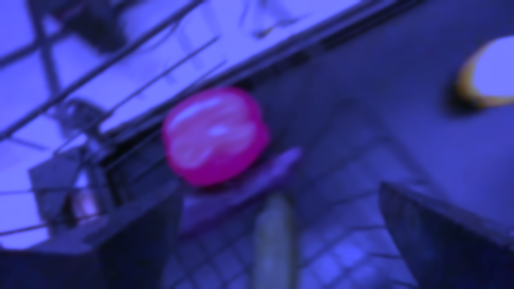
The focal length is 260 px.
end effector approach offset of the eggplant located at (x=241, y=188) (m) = 0.11
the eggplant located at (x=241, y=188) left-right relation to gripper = left
